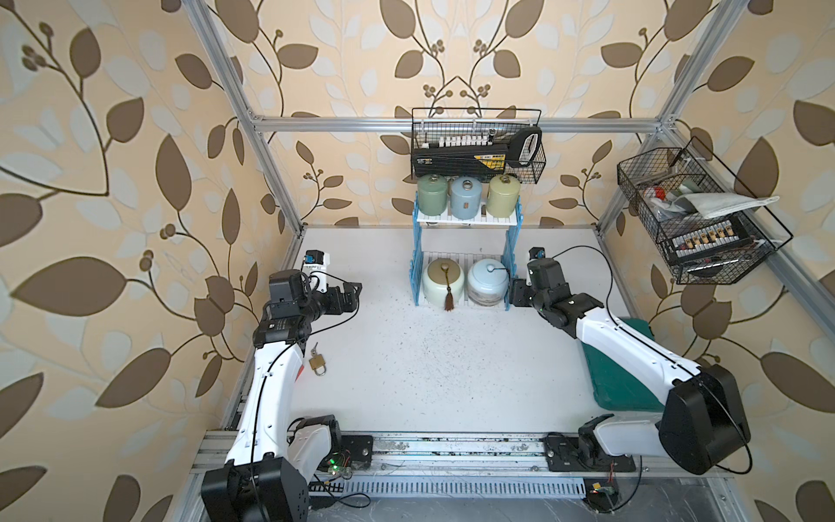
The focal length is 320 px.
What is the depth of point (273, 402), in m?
0.45
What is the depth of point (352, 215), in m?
1.23
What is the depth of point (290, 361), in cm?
50.7
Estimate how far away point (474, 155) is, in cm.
82.7
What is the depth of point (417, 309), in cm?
100.8
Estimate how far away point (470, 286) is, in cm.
94.6
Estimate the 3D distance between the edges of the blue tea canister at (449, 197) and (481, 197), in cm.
8.1
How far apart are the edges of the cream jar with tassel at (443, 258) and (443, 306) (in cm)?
14.3
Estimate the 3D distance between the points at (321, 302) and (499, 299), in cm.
50.8
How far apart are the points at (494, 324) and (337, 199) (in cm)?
70.9
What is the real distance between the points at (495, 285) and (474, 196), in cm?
26.6
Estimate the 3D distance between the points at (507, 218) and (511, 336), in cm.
35.1
